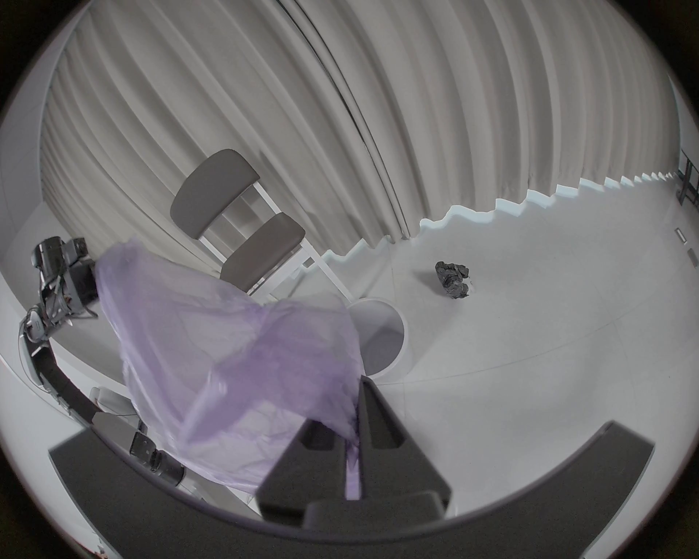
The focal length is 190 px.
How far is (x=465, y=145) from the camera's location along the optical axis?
58.1 centimetres

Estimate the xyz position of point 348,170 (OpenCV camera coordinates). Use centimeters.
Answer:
(-0.3, -46.7, 73.9)

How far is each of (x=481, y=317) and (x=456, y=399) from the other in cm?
28.5

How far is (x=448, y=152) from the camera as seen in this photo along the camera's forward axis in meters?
0.652

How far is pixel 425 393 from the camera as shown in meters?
0.511

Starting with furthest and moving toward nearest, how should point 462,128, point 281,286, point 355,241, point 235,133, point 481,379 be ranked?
point 281,286
point 355,241
point 235,133
point 462,128
point 481,379

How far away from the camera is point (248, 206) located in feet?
3.048

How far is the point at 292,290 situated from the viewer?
1.139 meters

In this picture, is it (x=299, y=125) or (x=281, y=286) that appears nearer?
(x=299, y=125)

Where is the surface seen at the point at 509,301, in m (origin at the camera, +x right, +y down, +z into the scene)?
(0.562, 0.075, 0.533)

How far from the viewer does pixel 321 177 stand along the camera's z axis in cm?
80.7

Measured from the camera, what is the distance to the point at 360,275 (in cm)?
95.5

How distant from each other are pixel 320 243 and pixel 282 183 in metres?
0.412

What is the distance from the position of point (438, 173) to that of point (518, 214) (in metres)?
0.456

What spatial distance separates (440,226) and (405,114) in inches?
21.85

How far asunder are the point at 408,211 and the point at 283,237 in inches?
21.79

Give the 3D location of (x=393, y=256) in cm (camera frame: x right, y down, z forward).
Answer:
(22.2, -12.1, 92.4)

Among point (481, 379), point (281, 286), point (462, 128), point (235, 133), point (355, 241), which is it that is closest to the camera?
point (481, 379)

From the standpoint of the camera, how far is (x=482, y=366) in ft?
1.551

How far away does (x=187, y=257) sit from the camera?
1.246 metres

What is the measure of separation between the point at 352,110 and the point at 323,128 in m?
0.148

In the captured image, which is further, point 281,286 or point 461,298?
point 281,286

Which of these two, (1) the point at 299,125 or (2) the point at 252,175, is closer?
(1) the point at 299,125
